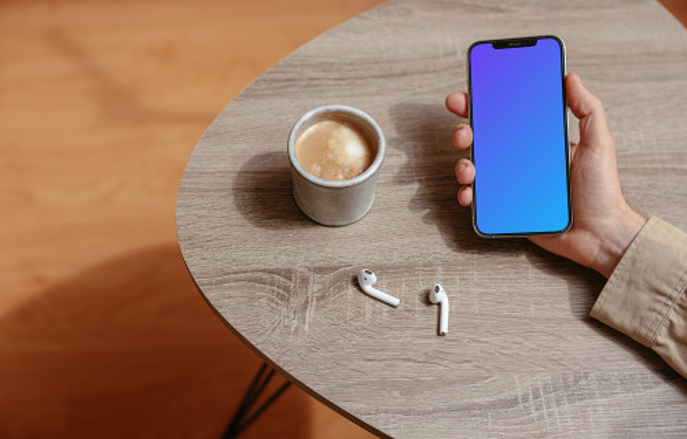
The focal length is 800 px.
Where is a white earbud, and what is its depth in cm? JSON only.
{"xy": [444, 306], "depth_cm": 58.8}
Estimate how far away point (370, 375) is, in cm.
57.0
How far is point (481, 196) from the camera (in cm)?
60.9
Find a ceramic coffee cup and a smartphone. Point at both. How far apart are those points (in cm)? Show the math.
Ceramic coffee cup: pixel (331, 191), depth ≈ 56.3 cm
Smartphone: pixel (520, 137), depth ≈ 61.2 cm
Gap across the image ≈ 14.9 cm
Depth gap = 61.2 − 56.3 = 4.9 cm
Total distance = √(gap across the image² + depth gap²) = √(14.9² + 4.9²) = 15.7 cm
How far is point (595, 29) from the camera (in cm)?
68.7
